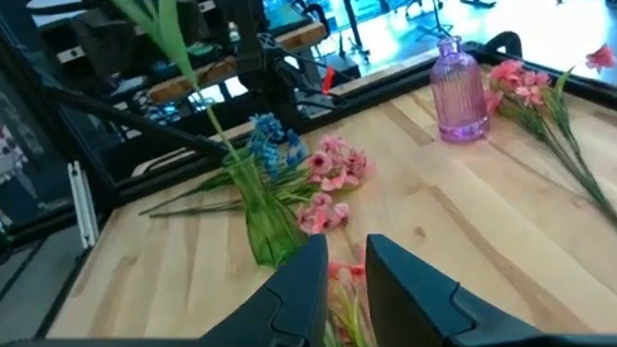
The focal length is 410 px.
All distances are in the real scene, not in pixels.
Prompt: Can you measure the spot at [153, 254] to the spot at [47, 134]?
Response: 33.4 cm

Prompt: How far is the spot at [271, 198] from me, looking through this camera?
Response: 46.1 cm

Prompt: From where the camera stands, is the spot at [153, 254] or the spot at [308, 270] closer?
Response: the spot at [308, 270]

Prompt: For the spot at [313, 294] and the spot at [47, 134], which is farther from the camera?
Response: the spot at [47, 134]

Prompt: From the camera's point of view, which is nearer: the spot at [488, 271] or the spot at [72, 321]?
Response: the spot at [488, 271]

